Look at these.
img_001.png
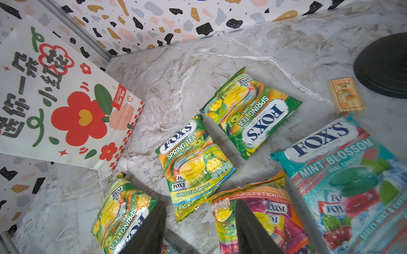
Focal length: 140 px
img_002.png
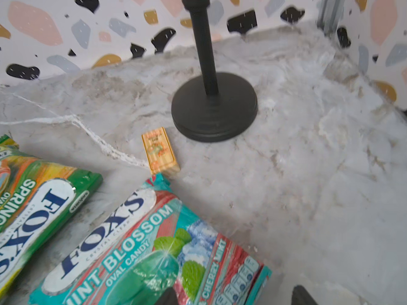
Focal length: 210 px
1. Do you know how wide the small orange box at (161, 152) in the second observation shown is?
around 29 mm
